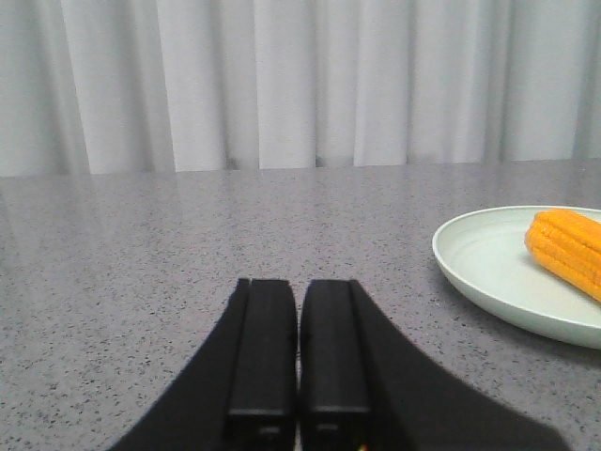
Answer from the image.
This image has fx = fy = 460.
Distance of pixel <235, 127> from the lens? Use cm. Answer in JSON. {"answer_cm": 73.7}
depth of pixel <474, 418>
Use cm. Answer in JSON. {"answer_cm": 6.3}
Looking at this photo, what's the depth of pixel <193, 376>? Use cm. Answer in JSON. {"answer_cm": 7.6}
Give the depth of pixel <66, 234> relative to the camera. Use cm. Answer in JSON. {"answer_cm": 49.8}
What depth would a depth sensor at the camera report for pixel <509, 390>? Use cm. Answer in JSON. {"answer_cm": 23.4}
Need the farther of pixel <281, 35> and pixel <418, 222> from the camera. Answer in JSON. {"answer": "pixel <281, 35>"}
